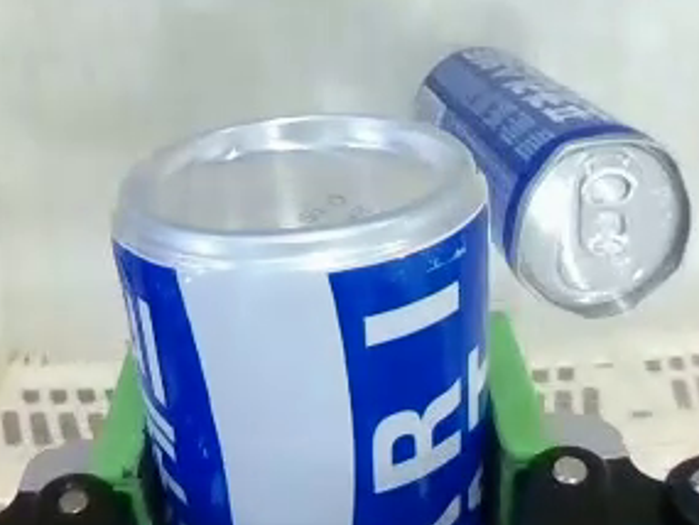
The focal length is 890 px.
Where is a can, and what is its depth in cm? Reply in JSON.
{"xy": [300, 253], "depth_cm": 10.1}
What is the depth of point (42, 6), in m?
0.331
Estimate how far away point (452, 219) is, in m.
0.107
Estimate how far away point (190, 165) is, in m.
0.124
